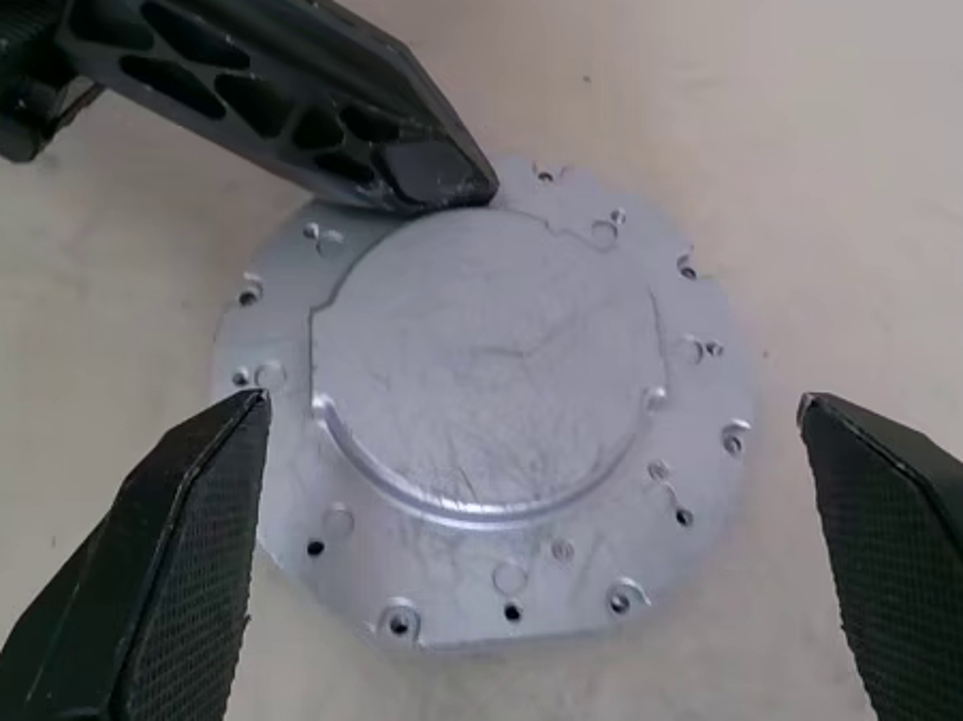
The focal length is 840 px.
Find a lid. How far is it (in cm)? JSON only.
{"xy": [485, 406], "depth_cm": 14.5}
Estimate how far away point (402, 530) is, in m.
0.139
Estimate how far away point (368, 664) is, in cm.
14.8
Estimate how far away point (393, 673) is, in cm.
14.8
